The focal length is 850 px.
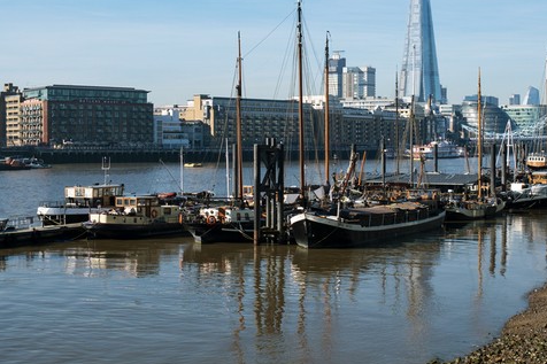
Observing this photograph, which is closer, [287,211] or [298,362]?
[298,362]

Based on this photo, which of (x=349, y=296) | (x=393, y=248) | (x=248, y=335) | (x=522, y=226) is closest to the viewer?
(x=248, y=335)

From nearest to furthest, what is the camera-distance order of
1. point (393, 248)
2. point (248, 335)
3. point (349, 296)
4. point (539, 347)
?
point (539, 347), point (248, 335), point (349, 296), point (393, 248)

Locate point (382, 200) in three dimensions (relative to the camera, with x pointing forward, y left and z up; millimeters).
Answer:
(69106, -8811, -1497)

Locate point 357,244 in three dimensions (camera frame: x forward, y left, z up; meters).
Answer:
(52.25, -5.18, -3.81)

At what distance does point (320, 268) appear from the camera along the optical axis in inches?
1717

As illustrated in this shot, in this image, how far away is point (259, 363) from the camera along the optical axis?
24.6 meters

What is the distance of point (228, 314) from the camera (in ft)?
105

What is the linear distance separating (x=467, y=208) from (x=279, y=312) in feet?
137

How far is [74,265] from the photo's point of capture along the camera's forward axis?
44915mm

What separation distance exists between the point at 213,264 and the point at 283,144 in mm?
11689

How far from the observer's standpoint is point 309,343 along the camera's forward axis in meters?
26.9

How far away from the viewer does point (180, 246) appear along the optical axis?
5334 centimetres

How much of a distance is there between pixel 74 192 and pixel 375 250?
81.1 feet

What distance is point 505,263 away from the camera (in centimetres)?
4551

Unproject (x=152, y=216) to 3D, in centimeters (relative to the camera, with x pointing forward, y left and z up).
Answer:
(5756, 818, -233)

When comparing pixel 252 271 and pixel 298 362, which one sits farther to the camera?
pixel 252 271

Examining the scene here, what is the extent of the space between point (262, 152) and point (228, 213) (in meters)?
5.78

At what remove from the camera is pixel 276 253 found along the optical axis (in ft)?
161

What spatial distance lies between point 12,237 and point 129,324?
23.9 m

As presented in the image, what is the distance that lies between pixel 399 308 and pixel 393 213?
2569cm

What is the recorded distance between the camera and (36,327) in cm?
2952

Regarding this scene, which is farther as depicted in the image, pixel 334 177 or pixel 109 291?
pixel 334 177
